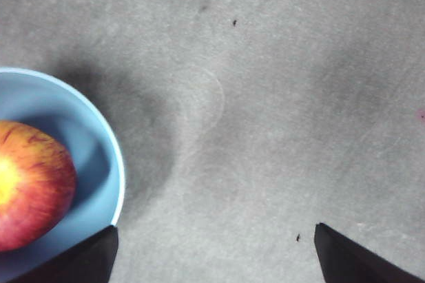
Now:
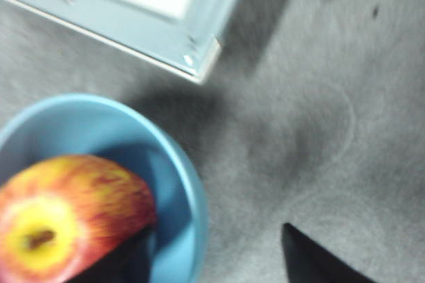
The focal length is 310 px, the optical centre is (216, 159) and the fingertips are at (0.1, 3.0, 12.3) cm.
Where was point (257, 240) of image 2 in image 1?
[161, 188]
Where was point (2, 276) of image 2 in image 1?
out of view
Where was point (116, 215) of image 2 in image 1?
[50, 165]
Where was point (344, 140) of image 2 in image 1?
[218, 112]
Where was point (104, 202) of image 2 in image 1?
[40, 155]
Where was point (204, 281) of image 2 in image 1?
[119, 225]
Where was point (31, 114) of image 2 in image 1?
out of view
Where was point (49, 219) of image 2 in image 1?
out of view
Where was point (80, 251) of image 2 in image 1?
[23, 192]
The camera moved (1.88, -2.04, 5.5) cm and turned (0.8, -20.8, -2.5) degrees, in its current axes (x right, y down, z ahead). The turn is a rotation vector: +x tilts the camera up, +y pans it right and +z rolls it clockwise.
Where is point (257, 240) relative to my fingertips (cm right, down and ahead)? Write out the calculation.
Match in image 1: (161, 188)
Lens distortion: small
Corrected for the turn = (161, 188) rotated by (-0.8, 20.8, 2.5) degrees = (273, 193)
Shift in y = 193 − 240 = -47 px
Pixels from centre = 193 − 159 = 34 px
Depth = (focal length × move down − pixels from centre × move ahead) ÷ shift = (310 × (-2.04) − 34 × 5.5) ÷ (-47) = (-632.4 − 187) ÷ (-47) = -819.4 ÷ (-47) = 17.4 cm
Right of the camera = (x − centre x) × depth ÷ focal length = (257 − 216) × 17.4 ÷ 310 = 2.3 cm
Down from the camera = (y − centre y) × depth ÷ focal length = (240 − 159) × 17.4 ÷ 310 = 4.5 cm
Offset = (right, down, depth) − fingertips = (2.3, 4.5, 17.4) − (0.1, 3.0, 12.3) = (2.2, 1.5, 5.1) cm
If I closed now, would that point be between the fingertips? no
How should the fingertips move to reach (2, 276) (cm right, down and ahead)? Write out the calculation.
Match in image 1: out of view, so can't triangulate
Depth ≈ 12.8 cm
Right of the camera = (x − centre x) × depth ÷ focal length = (2 − 216) × 12.8 ÷ 310 = -8.8 cm
Down from the camera = (y − centre y) × depth ÷ focal length = (276 − 159) × 12.8 ÷ 310 = 4.8 cm
Offset = (right, down, depth) − fingertips = (-8.8, 4.8, 12.8) − (0.1, 3.0, 12.3) = (-8.9, 1.8, 0.5) cm
If I closed now, would that point be between the fingertips? no
